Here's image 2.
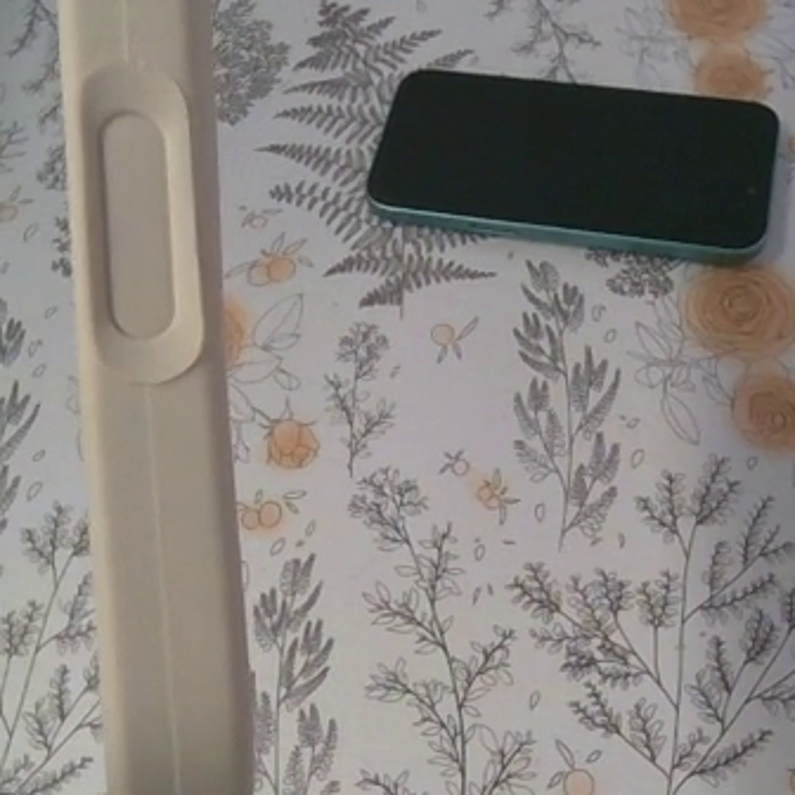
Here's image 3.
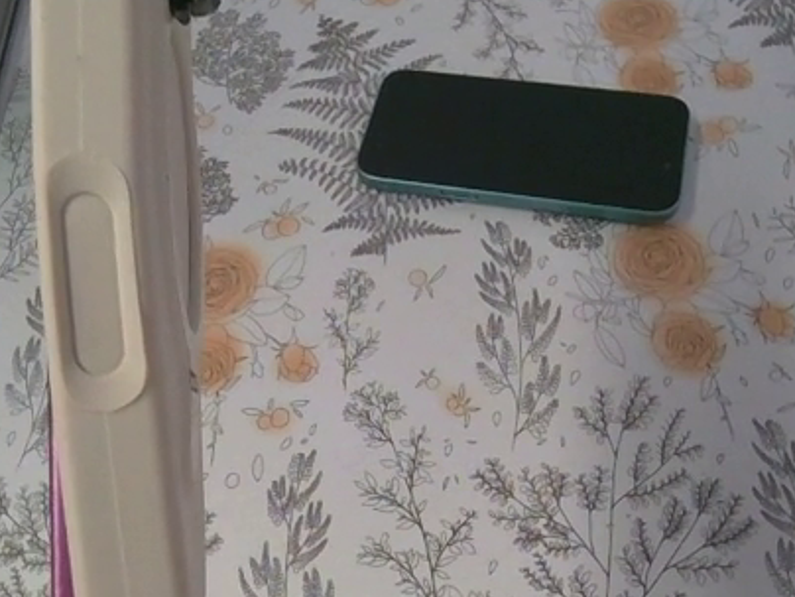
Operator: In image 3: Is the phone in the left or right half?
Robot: right
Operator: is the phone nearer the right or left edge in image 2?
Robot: right
